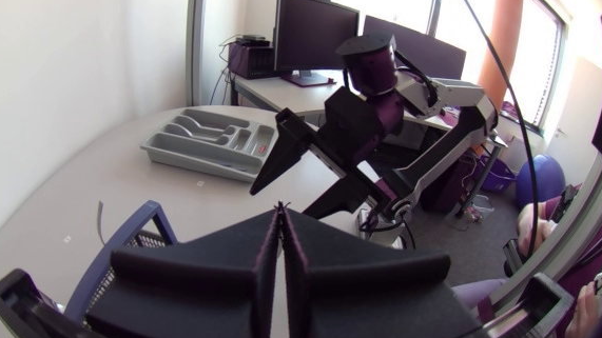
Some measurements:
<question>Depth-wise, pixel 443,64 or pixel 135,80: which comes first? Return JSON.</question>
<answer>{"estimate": "pixel 135,80"}</answer>
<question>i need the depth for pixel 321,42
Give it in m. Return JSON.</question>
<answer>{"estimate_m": 1.28}</answer>
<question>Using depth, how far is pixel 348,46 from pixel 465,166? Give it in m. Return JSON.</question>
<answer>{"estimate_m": 1.62}</answer>
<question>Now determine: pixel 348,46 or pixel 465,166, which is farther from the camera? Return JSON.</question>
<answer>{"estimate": "pixel 465,166"}</answer>
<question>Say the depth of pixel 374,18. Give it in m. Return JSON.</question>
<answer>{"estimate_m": 1.37}</answer>
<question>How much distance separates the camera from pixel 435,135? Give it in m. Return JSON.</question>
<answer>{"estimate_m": 1.78}</answer>
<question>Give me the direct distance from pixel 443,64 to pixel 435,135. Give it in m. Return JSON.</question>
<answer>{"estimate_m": 0.59}</answer>
